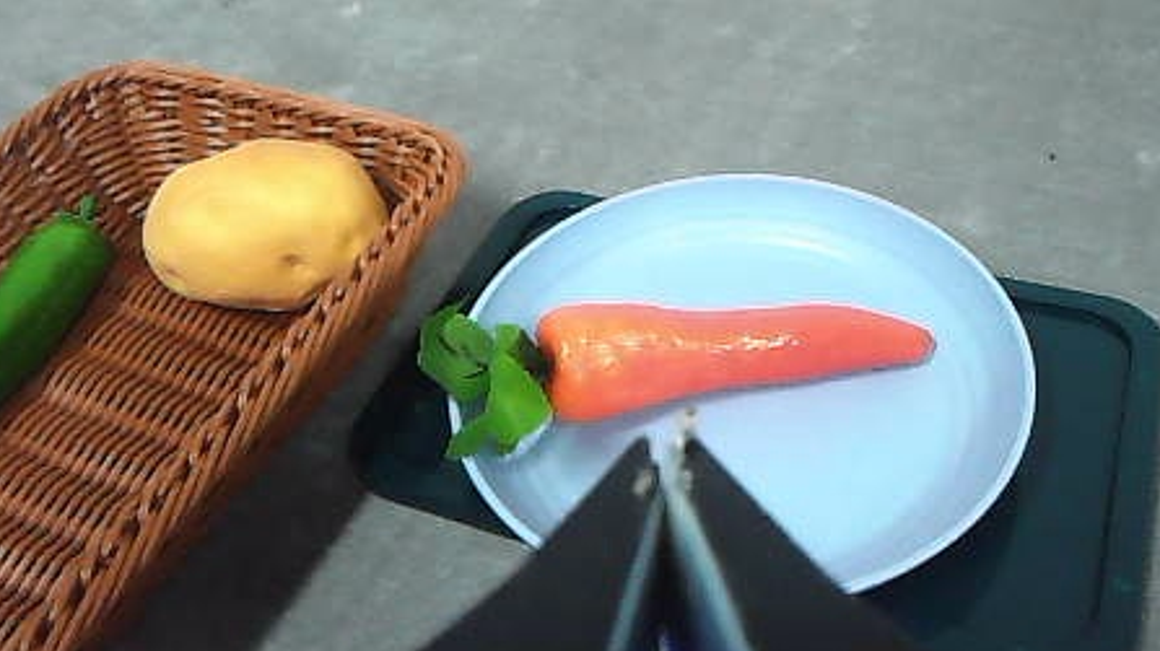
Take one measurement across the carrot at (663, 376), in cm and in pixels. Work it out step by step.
Actual size ≈ 14.4 cm
Endpoints: (440, 381), (855, 372)
Size in the image = √((855 - 440)² + (381 - 372)²) = 415 px
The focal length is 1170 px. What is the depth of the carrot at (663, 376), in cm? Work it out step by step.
Distance = focal length × actual size / size in the image = 1170 × 14.4 / 415 = 40.6 cm
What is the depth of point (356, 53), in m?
0.614
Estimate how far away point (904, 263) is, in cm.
44.1
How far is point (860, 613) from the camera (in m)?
0.090
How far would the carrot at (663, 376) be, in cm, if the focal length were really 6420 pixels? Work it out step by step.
Distance = focal length × actual size / size in the image = 6420 × 14.4 / 415 = 222.8 cm
